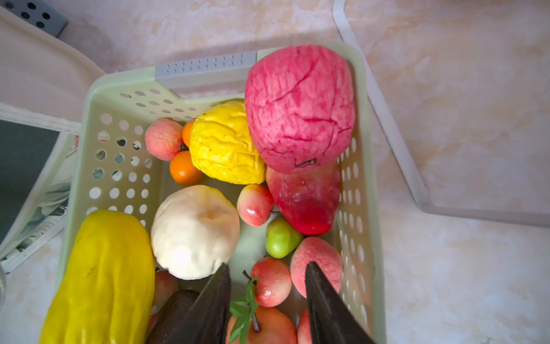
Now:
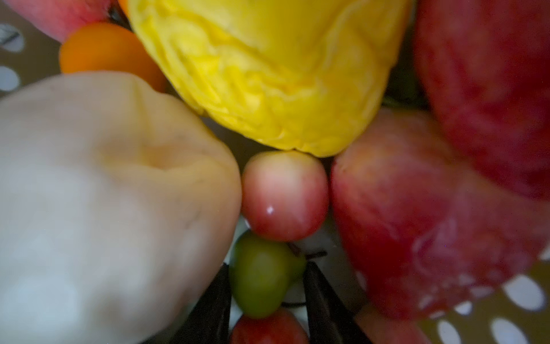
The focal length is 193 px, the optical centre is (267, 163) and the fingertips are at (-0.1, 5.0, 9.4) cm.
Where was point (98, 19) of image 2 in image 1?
[178, 151]
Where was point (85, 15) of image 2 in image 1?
[174, 151]
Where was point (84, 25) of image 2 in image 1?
[174, 154]
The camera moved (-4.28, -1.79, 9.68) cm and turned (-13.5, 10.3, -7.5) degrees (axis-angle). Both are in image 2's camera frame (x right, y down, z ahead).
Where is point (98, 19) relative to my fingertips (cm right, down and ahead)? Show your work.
Same point in image 1: (178, 151)
Lens distortion: small, but non-square pixels can throw off triangulation
Depth ~ 7.6 cm
Right of the camera ~ -6.7 cm
Down from the camera ~ -5.3 cm
From the fingertips = (right, down, depth) - fingertips = (-6.7, -5.3, 7.6) - (-0.1, 5.0, 9.4) = (-6.6, -10.3, -1.8) cm
Would closing now pinch that exact spot? no
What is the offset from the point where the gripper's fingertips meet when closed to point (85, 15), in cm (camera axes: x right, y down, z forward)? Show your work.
Same point in image 1: (174, 151)
Lens distortion: small, but non-square pixels can throw off triangulation
Depth ~ 7.4 cm
Right of the camera ~ -7.0 cm
Down from the camera ~ -5.4 cm
From the fingertips = (right, down, depth) - fingertips = (-7.0, -5.4, 7.4) - (-0.1, 5.0, 9.4) = (-6.9, -10.4, -2.0) cm
Would closing now pinch that exact spot? no
